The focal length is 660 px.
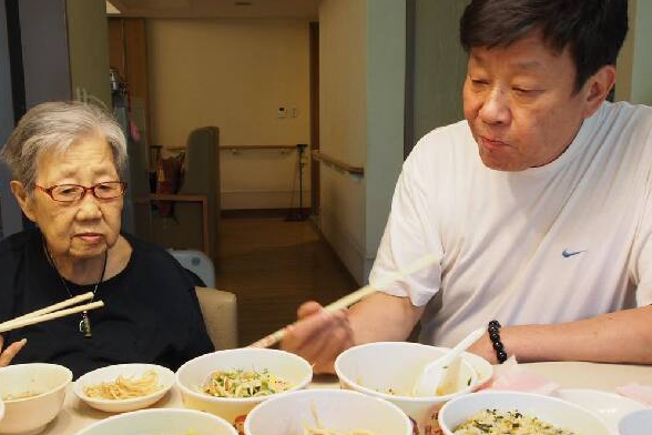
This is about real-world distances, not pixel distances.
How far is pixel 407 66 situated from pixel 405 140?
0.53 metres

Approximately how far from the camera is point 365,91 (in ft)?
15.7

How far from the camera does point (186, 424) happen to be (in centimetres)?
80

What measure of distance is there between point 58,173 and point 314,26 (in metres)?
8.30

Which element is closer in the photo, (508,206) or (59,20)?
(508,206)

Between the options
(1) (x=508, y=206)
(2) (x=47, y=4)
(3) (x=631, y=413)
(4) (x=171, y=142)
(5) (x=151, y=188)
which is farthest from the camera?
(4) (x=171, y=142)

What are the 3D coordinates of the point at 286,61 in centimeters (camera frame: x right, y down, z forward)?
(-57, -224, 949)

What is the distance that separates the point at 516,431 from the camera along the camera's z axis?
82 centimetres

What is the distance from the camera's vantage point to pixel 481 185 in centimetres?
161

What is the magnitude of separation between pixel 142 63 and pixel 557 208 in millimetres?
8408

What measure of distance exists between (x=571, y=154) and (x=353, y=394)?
3.18 feet

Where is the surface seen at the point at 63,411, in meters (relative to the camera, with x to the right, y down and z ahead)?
(-0.44, 0.32, 1.07)

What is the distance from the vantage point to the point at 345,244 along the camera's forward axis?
595 cm

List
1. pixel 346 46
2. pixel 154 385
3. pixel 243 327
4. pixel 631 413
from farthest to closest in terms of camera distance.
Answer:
pixel 346 46 → pixel 243 327 → pixel 154 385 → pixel 631 413

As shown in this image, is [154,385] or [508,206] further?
[508,206]

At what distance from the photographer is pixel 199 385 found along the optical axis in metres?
1.03

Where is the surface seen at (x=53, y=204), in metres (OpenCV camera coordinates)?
(-0.65, -0.03, 1.55)

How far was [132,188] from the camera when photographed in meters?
4.59

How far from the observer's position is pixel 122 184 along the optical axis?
1616 millimetres

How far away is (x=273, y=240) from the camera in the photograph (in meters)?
7.54

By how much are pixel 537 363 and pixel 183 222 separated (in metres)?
4.83

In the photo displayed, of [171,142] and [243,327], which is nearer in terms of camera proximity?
[243,327]

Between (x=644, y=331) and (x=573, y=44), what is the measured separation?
1.90 ft
